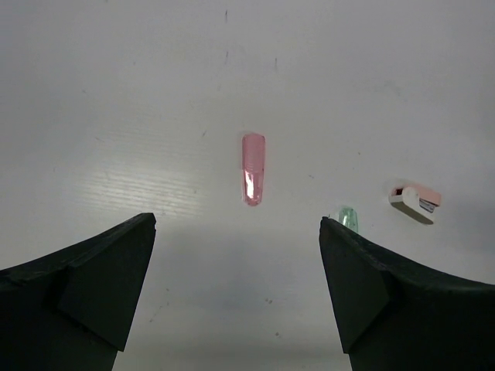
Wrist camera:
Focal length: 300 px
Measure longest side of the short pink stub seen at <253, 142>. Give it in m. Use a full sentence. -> The span of the short pink stub seen at <253, 142> along its longest direction is 0.085 meters.
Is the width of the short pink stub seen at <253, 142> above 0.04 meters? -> Nope.
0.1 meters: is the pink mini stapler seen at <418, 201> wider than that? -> Nope.
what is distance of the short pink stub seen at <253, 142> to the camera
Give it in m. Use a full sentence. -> The range from the camera to the short pink stub seen at <253, 142> is 0.361 meters.
